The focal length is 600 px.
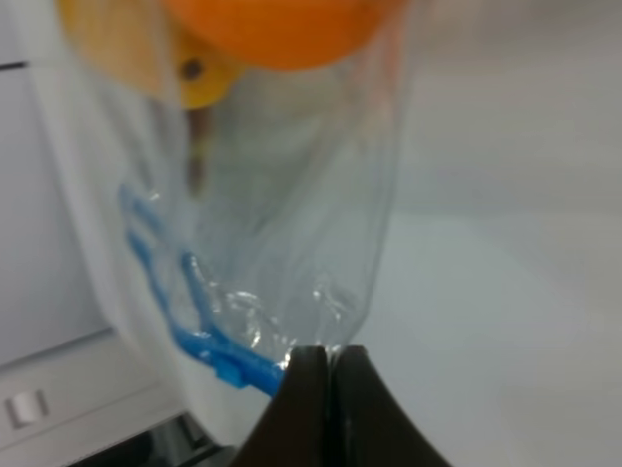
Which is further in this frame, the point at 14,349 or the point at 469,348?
the point at 14,349

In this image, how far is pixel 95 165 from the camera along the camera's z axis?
559 millimetres

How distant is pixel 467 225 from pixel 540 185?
0.098ft

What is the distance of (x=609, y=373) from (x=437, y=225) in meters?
0.064

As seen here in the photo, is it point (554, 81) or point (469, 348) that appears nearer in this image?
point (554, 81)

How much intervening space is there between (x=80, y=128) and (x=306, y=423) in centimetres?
54.0

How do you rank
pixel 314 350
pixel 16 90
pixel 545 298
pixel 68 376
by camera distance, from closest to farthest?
pixel 314 350, pixel 545 298, pixel 16 90, pixel 68 376

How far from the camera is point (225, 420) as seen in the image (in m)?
0.452

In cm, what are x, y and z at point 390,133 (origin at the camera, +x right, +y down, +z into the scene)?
(2.6, -3.3, 20.0)

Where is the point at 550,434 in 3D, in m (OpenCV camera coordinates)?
(0.068, 0.057, 0.174)

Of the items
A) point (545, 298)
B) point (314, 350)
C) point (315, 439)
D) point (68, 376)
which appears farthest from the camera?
point (68, 376)

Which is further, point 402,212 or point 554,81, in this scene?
point 402,212

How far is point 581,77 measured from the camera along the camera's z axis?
0.137m

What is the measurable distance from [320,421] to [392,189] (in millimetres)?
127

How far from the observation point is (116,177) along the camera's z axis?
50.7cm

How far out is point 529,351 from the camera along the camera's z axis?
17.3 cm

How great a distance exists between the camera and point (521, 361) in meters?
0.176

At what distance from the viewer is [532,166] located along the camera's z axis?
15.5cm

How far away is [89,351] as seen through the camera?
117.8cm

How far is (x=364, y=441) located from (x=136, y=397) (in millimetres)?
1264

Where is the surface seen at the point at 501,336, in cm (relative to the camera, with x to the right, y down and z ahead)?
(5.7, 3.1, 18.1)

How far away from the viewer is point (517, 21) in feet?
0.481

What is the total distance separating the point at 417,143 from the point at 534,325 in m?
0.064
